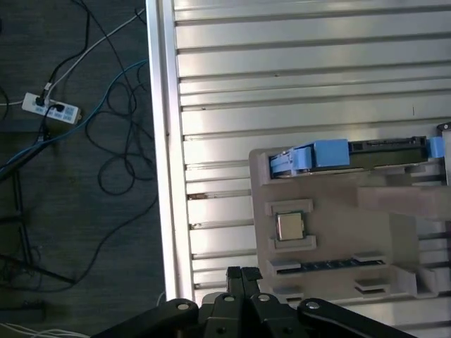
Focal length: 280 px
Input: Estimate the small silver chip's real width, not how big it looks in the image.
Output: 3.4cm
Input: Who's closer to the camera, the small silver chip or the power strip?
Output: the small silver chip
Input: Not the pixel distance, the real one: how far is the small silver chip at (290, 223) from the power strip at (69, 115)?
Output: 116.9cm
